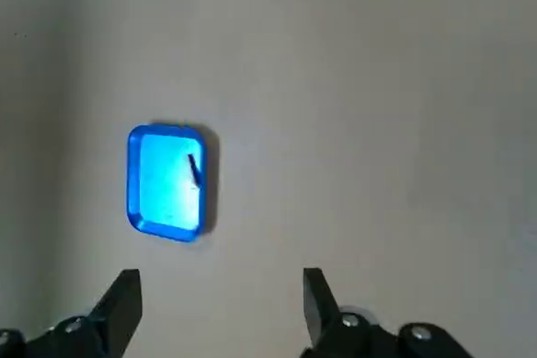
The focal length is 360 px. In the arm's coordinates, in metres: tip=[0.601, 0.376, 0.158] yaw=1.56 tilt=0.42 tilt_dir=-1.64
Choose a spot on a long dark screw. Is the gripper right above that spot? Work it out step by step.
Long dark screw: at (194, 171)
Going straight down, the gripper lands at: (310, 201)
Error right in the image ≈ -0.107 m
Error up in the image ≈ 0.021 m
Image right, in the arm's axes = (cos(yaw), sin(yaw)) = (cos(1.56), sin(1.56)) = (0.011, 1.000)
Image up, in the arm's axes = (-sin(yaw), cos(yaw)) = (-1.000, 0.011)
Move = error right × image right + error up × image up = -0.107 × (0.011, 1.000) + 0.021 × (-1.000, 0.011) = (-0.022, -0.107) m
Goal = tip + move = (0.601, 0.376) + (-0.022, -0.107) = (0.579, 0.269) m
Length of the move = √((-0.022)² + (-0.107)²) = 0.109 m
Lined up (within 0.02 m)? 0.109 ≥ 0.02, so no
